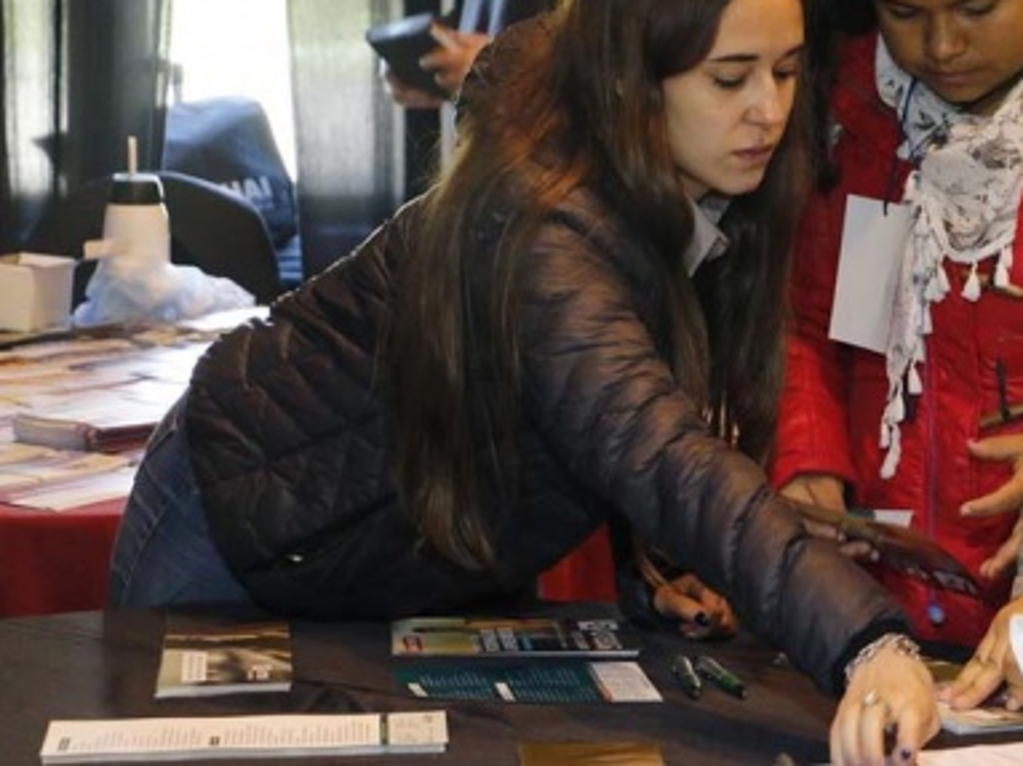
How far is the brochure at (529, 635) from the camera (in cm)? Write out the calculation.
Edge pixels: (390, 640), (633, 640)
Physical size across the view ≈ 20.8 cm
Size in the image = 633 - 390 = 243 px
Focal length ≈ 4110 px
Distance from the camera = focal length × physical size / size in the image = 4110 × 20.8 / 243 = 351.8 cm
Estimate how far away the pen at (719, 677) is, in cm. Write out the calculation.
Edge pixels: (693, 658), (745, 693)
Physical size across the view ≈ 5.3 cm
Size in the image = √((745 - 693)² + (693 - 658)²) = 63 px
Distance from the camera = focal length × physical size / size in the image = 4110 × 5.3 / 63 = 345.8 cm
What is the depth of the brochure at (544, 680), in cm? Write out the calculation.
Edge pixels: (399, 683), (653, 683)
Physical size across the view ≈ 21.0 cm
Size in the image = 653 - 399 = 254 px
Distance from the camera = focal length × physical size / size in the image = 4110 × 21.0 / 254 = 339.8 cm
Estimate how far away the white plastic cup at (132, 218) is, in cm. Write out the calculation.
Edge pixels: (137, 173), (137, 263)
Physical size across the view ≈ 11.3 cm
Size in the image = 263 - 173 = 90 px
Distance from the camera = focal length × physical size / size in the image = 4110 × 11.3 / 90 = 516.0 cm
